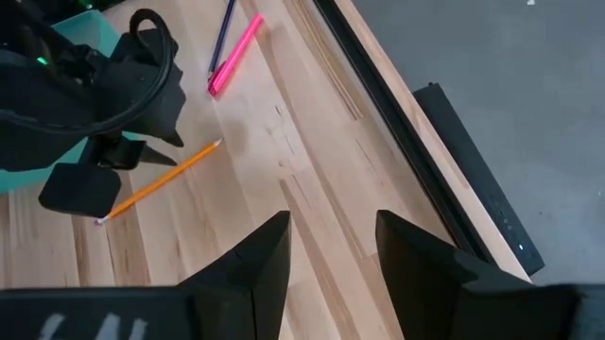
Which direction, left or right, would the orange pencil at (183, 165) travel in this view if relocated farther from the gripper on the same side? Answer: Left
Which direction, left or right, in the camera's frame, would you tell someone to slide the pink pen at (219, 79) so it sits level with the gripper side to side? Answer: Right
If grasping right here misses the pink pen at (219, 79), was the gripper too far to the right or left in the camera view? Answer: Right
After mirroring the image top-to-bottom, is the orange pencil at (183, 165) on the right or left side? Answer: Left
